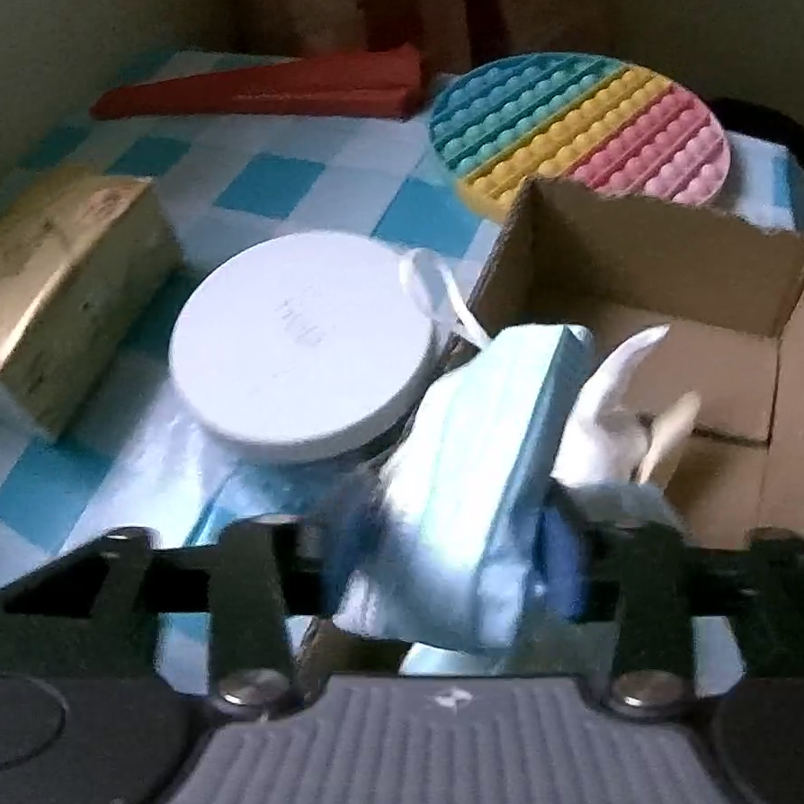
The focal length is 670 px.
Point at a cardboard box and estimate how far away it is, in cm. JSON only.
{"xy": [34, 311], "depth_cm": 25.1}
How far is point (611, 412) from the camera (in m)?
0.241
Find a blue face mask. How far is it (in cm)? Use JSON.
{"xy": [449, 579], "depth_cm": 13.1}
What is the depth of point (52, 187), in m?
0.308
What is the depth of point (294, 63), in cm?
45.2
